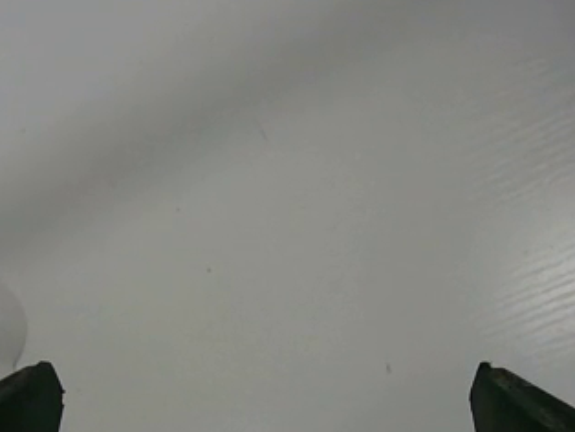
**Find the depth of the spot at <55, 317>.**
around 37.5cm

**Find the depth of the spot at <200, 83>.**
around 38.8cm

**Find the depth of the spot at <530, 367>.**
around 31.3cm

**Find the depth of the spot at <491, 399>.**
around 13.2cm

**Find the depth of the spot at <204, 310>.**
around 35.7cm

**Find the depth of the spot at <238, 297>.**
around 35.4cm

